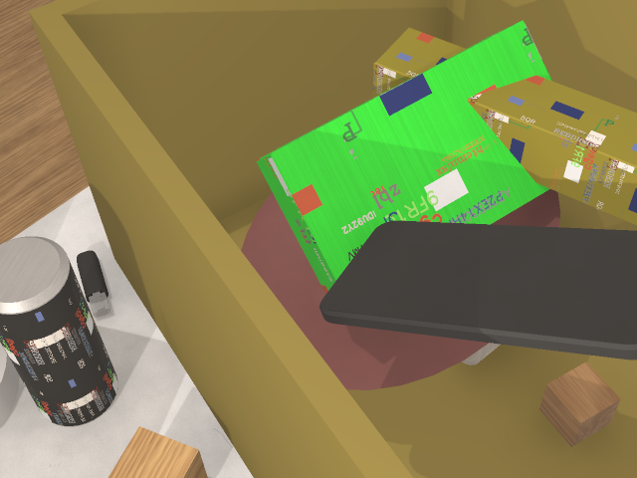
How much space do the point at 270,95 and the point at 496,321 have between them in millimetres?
292

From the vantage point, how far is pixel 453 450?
554 mm

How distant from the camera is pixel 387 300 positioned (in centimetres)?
42.3

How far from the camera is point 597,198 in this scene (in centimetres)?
49.2

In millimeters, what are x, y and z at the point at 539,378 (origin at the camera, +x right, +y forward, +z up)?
(143, 583, -90)

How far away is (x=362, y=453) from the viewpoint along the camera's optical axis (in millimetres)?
320

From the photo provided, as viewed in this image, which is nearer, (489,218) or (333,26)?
(489,218)

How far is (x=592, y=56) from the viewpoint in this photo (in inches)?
21.64

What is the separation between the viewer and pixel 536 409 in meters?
0.569

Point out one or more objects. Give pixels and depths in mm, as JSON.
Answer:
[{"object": "can", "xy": [53, 333], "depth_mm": 499}, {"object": "box", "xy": [406, 157], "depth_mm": 489}]

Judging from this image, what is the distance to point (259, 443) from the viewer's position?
1.561ft

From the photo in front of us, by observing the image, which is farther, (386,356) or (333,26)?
(333,26)

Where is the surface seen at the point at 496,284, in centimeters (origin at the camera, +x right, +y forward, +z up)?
(8.0, 40.7, -2.0)

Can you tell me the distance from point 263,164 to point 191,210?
10.3 centimetres

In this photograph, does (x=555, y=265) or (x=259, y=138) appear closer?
(x=555, y=265)

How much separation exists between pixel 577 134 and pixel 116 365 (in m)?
0.332

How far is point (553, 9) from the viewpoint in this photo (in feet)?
1.842

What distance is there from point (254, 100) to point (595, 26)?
0.226 meters
